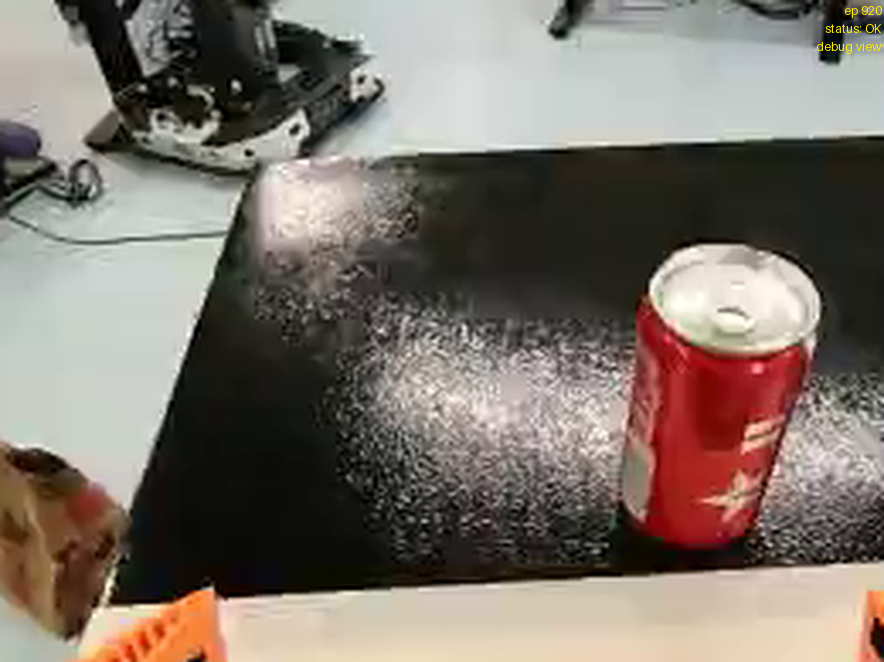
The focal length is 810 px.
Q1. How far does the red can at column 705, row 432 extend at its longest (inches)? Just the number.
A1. 4.4

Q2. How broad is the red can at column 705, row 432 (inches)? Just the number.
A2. 2.1

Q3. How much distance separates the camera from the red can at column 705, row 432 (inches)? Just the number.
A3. 10.5

